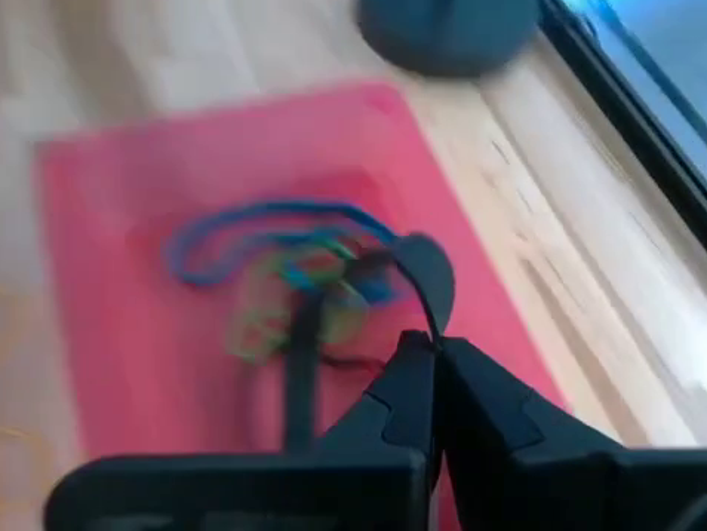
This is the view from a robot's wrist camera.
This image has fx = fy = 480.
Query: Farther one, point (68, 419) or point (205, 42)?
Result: Point (205, 42).
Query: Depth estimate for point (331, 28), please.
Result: Approx. 38.8 centimetres.
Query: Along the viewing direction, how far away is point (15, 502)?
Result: Approx. 22.7 centimetres.
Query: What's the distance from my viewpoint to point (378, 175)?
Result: Approx. 32.4 centimetres.
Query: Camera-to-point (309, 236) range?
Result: Approx. 29.5 centimetres.
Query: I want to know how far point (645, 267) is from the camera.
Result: Approx. 31.4 centimetres.
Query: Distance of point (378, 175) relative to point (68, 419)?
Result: Approx. 22.1 centimetres.
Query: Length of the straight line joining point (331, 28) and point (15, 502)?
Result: Approx. 36.2 centimetres.
